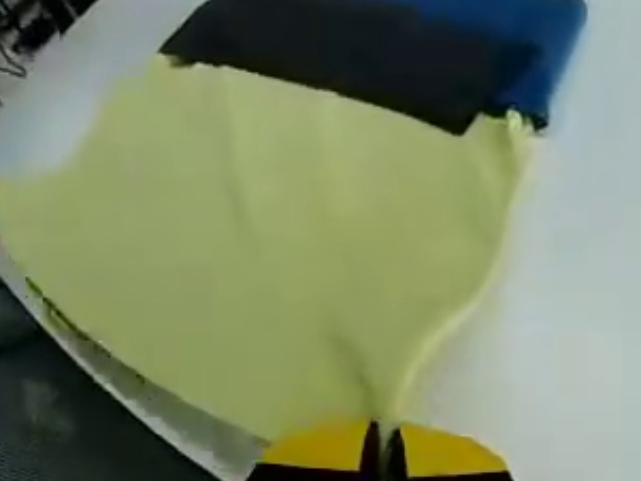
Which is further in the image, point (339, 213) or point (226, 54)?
point (226, 54)

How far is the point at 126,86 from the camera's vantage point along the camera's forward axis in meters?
0.387

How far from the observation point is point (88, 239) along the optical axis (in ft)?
0.955

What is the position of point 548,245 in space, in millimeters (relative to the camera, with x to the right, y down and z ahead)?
(118, 4, 212)

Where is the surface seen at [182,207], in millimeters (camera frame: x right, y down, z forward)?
(-91, -21, 283)

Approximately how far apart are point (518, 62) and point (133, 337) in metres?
0.297

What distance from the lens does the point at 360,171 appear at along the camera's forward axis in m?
0.262

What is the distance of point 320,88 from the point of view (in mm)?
307

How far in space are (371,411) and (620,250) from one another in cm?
15.3

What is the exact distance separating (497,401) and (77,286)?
0.854ft

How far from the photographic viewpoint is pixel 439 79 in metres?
0.279

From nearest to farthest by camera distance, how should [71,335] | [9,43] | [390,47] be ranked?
[71,335], [390,47], [9,43]

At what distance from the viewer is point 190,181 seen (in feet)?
0.964

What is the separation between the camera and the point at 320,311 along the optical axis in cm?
22.2

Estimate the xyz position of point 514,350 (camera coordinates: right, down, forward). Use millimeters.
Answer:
(90, 53, 194)

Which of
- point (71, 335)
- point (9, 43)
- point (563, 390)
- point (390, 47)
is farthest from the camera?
point (9, 43)

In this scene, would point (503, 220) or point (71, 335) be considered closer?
point (503, 220)

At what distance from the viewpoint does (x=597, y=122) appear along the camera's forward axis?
23.7 centimetres

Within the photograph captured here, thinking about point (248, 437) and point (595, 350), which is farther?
point (248, 437)

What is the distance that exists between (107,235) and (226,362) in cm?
13.8

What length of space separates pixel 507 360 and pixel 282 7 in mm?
345

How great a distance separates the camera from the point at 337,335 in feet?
0.700

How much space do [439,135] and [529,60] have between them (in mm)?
86
